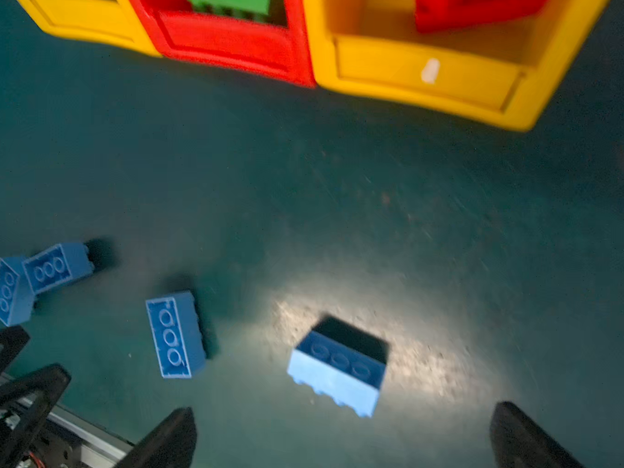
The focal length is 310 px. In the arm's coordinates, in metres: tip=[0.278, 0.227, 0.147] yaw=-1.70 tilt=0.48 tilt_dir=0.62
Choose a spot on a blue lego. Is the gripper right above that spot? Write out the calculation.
Blue lego: pixel (340, 372)
Where the gripper would land: (389, 303)
Offset right in the picture ≈ -0.027 m
Offset up in the picture ≈ -0.038 m
Picture right, in the arm's axes = (cos(yaw), sin(yaw)) = (cos(-1.70), sin(-1.70)) = (-0.129, -0.992)
Picture up, in the arm's axes = (-sin(yaw), cos(yaw)) = (0.992, -0.129)
Move = offset right × picture right + offset up × picture up = -0.027 × (-0.129, -0.992) + (-0.038) × (0.992, -0.129) = (-0.034, 0.032) m
New position = tip + move = (0.278, 0.227) + (-0.034, 0.032) = (0.244, 0.259) m
Length of the move = √((-0.034)² + 0.032²) = 0.047 m
Lined up (within 0.02 m)? 0.047 ≥ 0.02, so no
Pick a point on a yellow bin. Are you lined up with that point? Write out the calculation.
Yellow bin: pixel (488, 73)
Where the gripper would land: (389, 303)
Offset right in the picture ≈ 0.050 m
Offset up in the picture ≈ 0.121 m
Picture right, in the arm's axes = (cos(yaw), sin(yaw)) = (cos(-1.70), sin(-1.70)) = (-0.129, -0.992)
Picture up, in the arm's axes = (-sin(yaw), cos(yaw)) = (0.992, -0.129)
Move = offset right × picture right + offset up × picture up = 0.050 × (-0.129, -0.992) + 0.121 × (0.992, -0.129) = (0.114, -0.065) m
New position = tip + move = (0.278, 0.227) + (0.114, -0.065) = (0.392, 0.162) m
Length of the move = √(0.114² + (-0.065)²) = 0.131 m
Lined up (within 0.02 m)? 0.131 ≥ 0.02, so no
